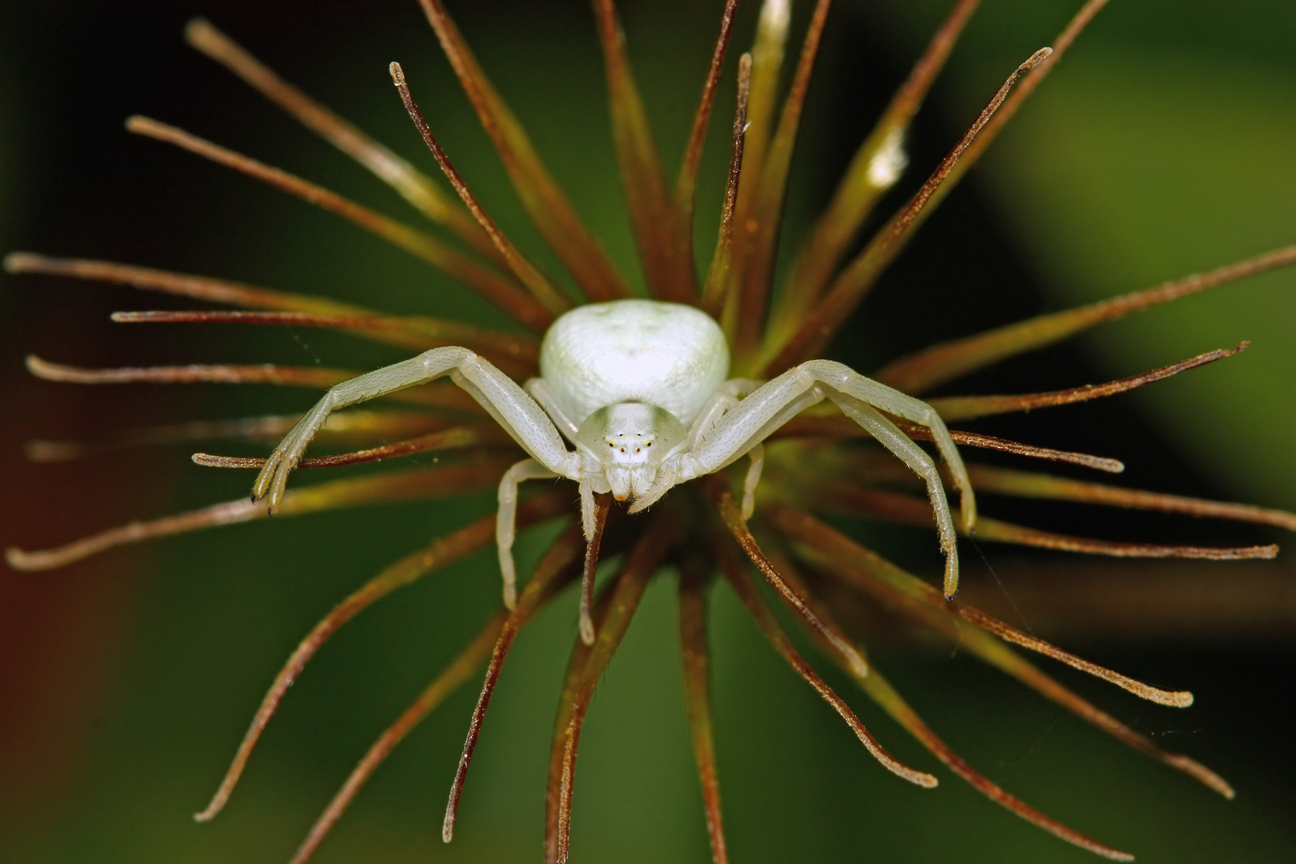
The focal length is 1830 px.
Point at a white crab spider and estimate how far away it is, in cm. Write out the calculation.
Pixel: (642, 414)
Edges: (320, 399), (942, 425)
Size in the image = √((942 − 320)² + (425 − 399)²) = 623 px
Physical size ≈ 1.9 cm
Depth = focal length × physical size / size in the image = 1830 × 1.9 / 623 = 5.6 cm
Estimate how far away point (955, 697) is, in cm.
7.2
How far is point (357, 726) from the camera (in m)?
0.074
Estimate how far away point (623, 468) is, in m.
0.055
